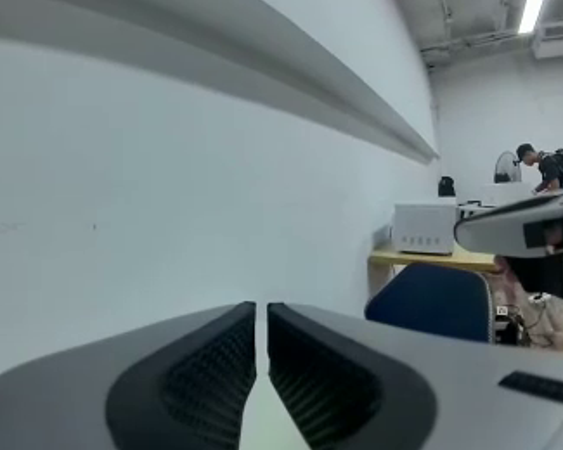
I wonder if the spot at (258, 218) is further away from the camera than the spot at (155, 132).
yes
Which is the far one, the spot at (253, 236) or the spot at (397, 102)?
the spot at (397, 102)
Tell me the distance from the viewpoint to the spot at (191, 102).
18.5 in
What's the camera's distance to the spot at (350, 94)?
38.6 in
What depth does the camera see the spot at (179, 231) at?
18.8 in
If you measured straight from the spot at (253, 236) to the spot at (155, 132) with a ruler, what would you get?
13.5 in
